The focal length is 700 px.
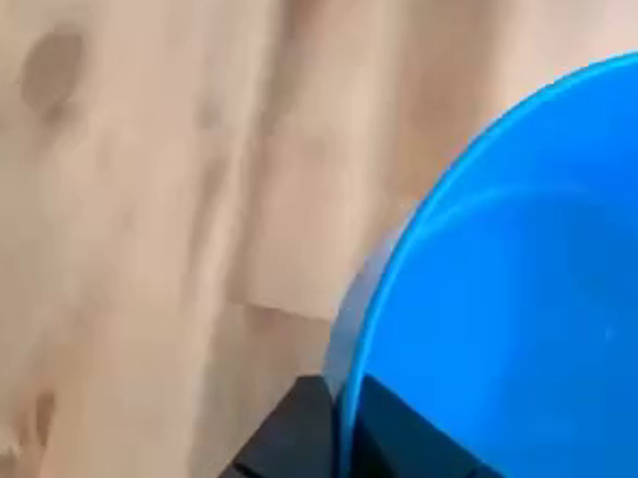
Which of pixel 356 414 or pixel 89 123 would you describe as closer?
pixel 356 414

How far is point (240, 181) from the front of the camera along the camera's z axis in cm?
22.5

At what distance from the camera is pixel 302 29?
0.240m

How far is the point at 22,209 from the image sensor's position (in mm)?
200

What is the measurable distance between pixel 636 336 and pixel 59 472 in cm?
15.7

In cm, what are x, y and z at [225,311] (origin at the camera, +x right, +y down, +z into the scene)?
(-3.0, 2.3, 21.8)

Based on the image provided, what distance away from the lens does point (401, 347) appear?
134 mm

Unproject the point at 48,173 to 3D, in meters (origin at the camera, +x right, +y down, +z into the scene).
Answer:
(-0.081, -0.020, 0.204)

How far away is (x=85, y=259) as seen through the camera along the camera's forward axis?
0.205 meters

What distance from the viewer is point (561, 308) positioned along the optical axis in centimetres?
14.7

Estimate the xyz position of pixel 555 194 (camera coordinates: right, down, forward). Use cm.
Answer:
(4.7, -0.9, 14.2)

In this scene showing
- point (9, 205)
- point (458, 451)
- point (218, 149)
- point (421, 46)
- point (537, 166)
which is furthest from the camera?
point (421, 46)

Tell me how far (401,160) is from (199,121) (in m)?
0.072

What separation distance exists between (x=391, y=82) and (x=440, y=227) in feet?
0.411

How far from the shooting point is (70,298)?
202 mm

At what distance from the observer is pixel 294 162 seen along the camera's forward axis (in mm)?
233

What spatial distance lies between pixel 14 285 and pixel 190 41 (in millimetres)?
95

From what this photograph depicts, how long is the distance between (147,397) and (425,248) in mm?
112

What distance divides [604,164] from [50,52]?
159 mm

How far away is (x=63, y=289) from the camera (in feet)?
0.661

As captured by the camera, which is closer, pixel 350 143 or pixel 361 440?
pixel 361 440

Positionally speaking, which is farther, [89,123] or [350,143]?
[350,143]

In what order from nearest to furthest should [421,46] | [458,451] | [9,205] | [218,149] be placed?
[458,451] → [9,205] → [218,149] → [421,46]
